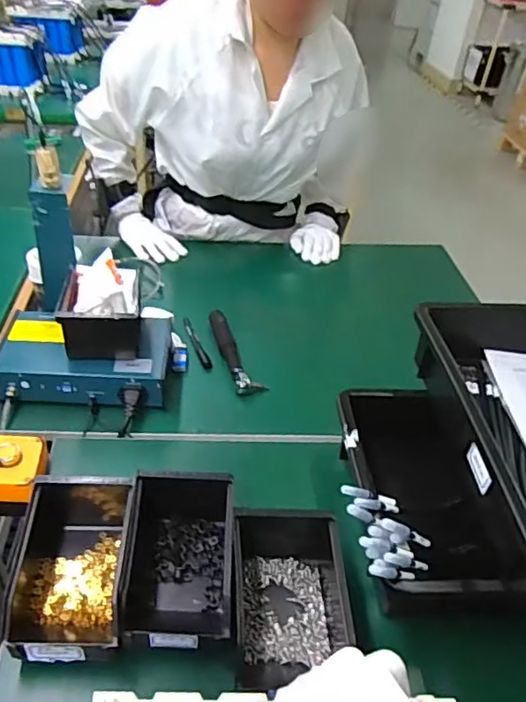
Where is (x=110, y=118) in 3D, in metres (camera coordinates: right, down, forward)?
(-0.282, -0.416, 1.095)

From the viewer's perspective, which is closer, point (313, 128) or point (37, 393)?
point (37, 393)

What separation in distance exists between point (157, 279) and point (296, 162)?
32.7 cm

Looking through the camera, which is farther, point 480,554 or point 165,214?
point 165,214

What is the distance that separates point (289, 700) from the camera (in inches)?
11.91

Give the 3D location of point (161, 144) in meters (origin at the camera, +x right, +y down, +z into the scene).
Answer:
(-0.191, -0.371, 1.102)

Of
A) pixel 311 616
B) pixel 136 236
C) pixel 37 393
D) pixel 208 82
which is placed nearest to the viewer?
pixel 311 616

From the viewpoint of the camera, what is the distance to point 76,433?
0.720 m

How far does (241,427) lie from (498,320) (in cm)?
37.1

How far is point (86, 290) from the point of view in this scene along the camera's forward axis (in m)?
0.793

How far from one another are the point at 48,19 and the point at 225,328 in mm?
1657

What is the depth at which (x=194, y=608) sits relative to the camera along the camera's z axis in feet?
1.759

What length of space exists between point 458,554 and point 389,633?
11.1 cm

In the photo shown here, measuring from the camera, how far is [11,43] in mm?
1724

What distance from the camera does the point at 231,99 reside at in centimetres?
102.7

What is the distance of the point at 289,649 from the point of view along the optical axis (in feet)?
1.658

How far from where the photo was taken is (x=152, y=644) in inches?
18.54

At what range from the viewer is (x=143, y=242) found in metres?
1.133

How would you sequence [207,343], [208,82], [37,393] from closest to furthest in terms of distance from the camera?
1. [37,393]
2. [207,343]
3. [208,82]

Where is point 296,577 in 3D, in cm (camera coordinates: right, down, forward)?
(3.6, 23.9, 57.3)

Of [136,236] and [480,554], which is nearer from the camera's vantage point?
[480,554]

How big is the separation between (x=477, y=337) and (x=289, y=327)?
31.5 centimetres

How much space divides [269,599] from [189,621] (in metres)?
0.085
